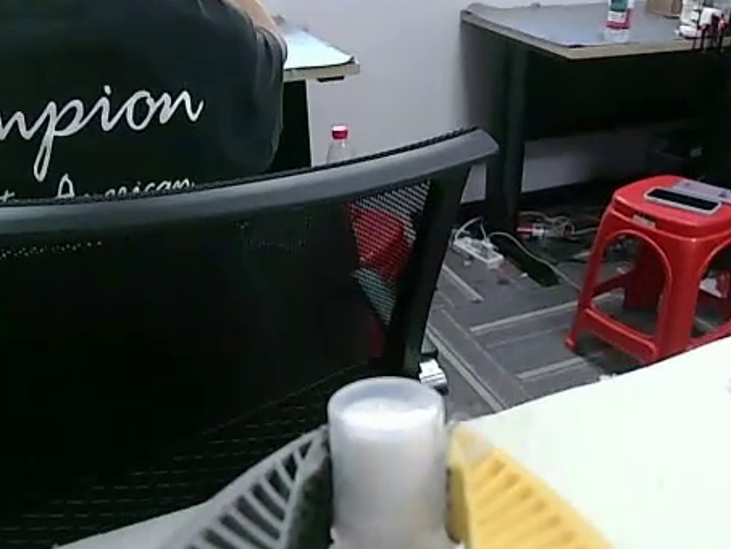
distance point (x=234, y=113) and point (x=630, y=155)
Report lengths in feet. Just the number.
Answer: 6.5
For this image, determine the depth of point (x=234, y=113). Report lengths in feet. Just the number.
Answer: 2.5
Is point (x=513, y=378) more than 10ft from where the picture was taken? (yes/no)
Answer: no
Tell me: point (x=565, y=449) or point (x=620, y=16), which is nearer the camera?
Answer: point (x=565, y=449)
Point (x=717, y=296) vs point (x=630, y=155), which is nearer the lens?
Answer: point (x=717, y=296)
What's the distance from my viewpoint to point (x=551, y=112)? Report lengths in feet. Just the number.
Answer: 7.1
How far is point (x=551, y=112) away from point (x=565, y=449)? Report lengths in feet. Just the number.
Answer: 6.0
